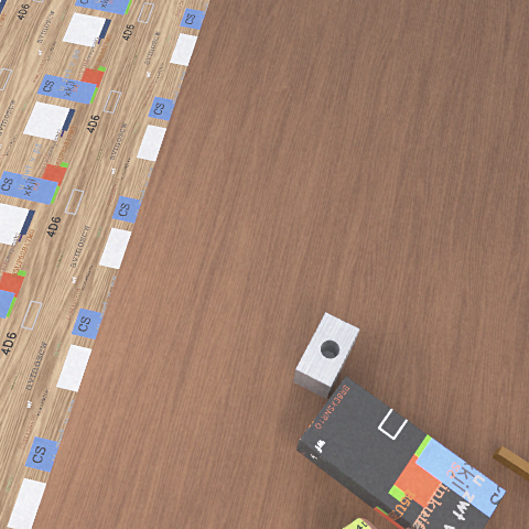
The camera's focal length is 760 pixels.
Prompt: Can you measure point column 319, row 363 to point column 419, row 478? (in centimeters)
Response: 14

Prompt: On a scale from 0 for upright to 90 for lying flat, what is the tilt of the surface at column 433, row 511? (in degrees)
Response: 90

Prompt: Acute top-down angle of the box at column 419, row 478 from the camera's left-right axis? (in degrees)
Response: 37

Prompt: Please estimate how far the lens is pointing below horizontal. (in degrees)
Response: 67

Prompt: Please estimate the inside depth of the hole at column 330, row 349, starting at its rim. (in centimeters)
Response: 4

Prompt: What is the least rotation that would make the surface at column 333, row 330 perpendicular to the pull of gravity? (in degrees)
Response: 0

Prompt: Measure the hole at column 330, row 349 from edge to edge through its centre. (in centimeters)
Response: 2

